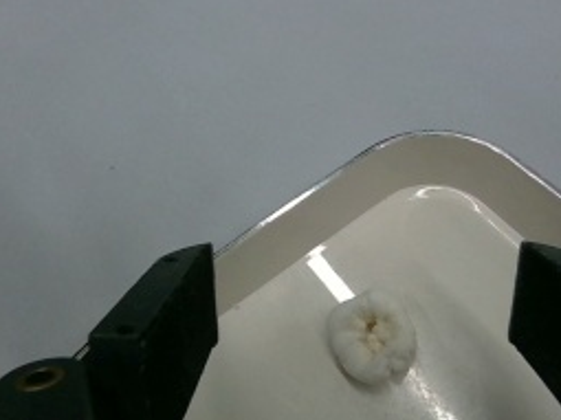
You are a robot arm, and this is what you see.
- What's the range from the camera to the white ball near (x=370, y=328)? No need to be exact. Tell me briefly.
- I'd estimate 121 millimeters.
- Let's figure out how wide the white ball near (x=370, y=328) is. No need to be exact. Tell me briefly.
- Roughly 20 millimeters.
